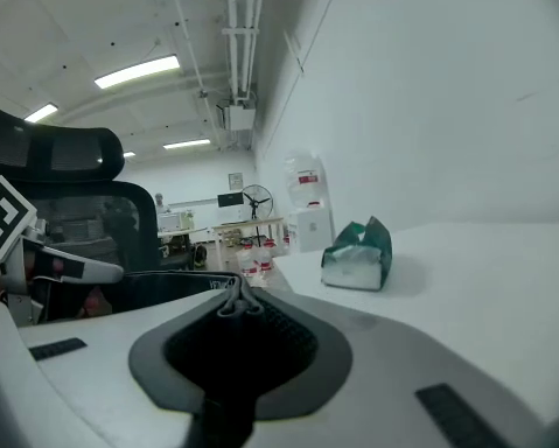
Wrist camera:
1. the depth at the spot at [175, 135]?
It's 4.63 m away.
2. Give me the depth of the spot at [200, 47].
Around 1.97 m.
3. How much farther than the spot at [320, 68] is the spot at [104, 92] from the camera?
Roughly 0.90 m.
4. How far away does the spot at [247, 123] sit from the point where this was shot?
Maybe 3.78 m.
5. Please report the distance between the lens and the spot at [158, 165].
Around 5.05 m.
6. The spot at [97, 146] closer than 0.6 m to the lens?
Yes
